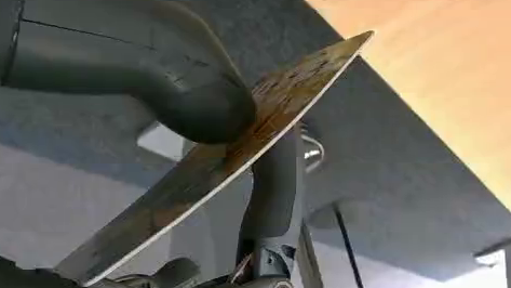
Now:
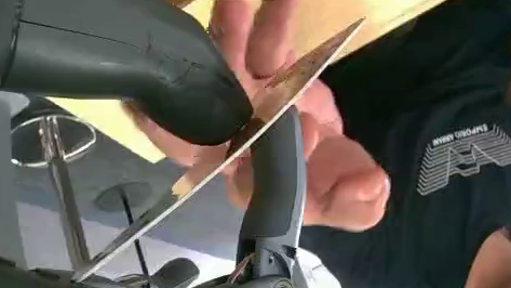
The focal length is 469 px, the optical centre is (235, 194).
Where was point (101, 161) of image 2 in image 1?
[321, 179]
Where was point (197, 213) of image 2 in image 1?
[410, 231]
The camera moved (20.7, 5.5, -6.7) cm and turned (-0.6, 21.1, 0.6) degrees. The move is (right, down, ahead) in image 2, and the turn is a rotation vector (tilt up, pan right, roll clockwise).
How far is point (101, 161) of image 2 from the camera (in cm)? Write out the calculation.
In image 1: (321, 179)
Lens distortion: small
With the camera's turn undone = (321, 179) rotated by (0.6, -21.1, -0.6) degrees = (146, 174)
Disparity in x = 146 − 101 = 45 px
Pixels from centre = 146 − 235 = -89 px
Depth = (focal length × move right − pixels from centre × move ahead) ÷ disparity = (469 × 20.7 − (-89) × (-6.7)) ÷ 45 = (9708.3 − 596.3) ÷ 45 = 9112 ÷ 45 = 202.5 cm
